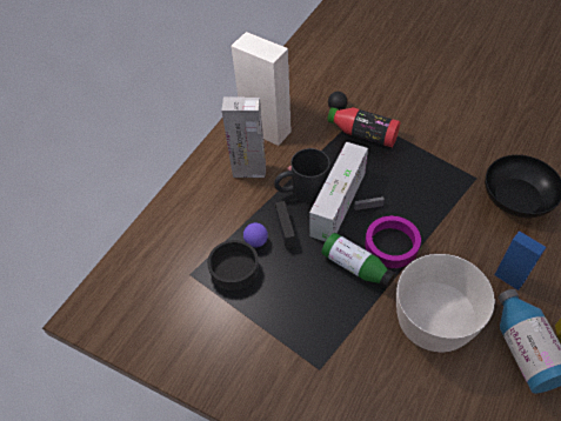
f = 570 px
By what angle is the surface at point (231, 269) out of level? about 0°
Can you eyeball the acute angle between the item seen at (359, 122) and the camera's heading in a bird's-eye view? about 62°
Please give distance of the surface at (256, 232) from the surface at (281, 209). about 6.8 centimeters
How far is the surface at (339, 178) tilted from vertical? about 90°
